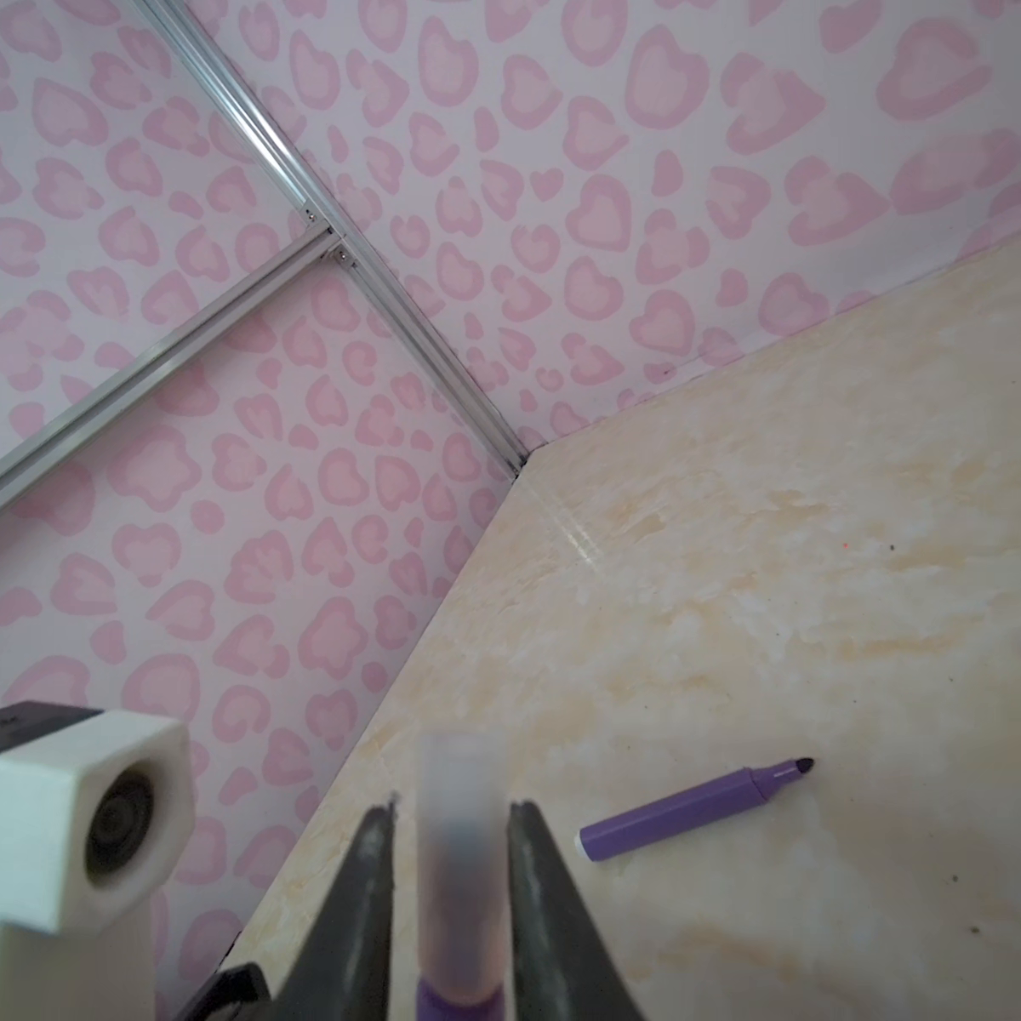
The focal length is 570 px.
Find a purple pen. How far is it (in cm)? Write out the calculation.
Location: (747, 789)
Edges: (579, 847), (812, 765)
Apparent size = √((812 − 579)² + (847 − 765)²) = 247 px
Real size ≈ 11.8 cm
Distance from the camera = focal length × real size ÷ apparent size = 570 × 11.8 ÷ 247 = 27.2 cm
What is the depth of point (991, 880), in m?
0.20
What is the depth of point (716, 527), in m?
0.42
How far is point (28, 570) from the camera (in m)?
0.53
